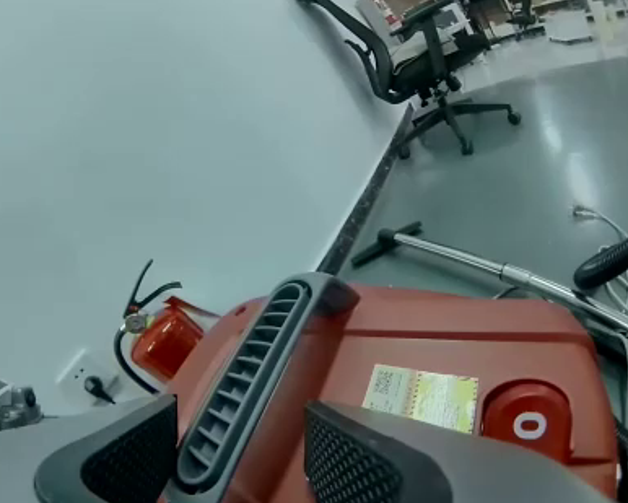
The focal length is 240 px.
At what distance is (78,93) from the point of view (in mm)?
321

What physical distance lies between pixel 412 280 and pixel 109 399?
78.9 centimetres

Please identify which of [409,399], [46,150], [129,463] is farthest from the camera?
[46,150]

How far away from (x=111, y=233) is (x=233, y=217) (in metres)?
0.293

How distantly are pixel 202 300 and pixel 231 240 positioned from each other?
0.167 metres

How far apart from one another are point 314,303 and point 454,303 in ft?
0.267

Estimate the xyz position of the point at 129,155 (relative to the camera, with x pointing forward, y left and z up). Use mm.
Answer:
(405, 369, 216)

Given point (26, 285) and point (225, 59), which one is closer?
point (26, 285)

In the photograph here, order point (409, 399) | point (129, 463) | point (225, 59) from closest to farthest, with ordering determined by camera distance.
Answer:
1. point (129, 463)
2. point (409, 399)
3. point (225, 59)

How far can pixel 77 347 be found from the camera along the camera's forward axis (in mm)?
288

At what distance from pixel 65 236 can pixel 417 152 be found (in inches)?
62.60

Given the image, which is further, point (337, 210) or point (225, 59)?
point (337, 210)

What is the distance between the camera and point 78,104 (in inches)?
12.69

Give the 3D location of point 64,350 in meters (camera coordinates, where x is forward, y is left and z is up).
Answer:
(0.268, 0.435, -0.175)

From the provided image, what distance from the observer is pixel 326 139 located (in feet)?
3.103

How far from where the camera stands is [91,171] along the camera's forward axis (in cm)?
34.4

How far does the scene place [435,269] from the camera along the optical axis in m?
0.696

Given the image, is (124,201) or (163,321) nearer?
(163,321)

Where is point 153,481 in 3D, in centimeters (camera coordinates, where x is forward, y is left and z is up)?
(5.7, 5.5, -8.9)

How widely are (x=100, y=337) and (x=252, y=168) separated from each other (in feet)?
1.844

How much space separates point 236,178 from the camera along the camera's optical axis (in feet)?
2.002

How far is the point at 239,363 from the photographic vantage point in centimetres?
9.9

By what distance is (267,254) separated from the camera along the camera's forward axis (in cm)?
66.2
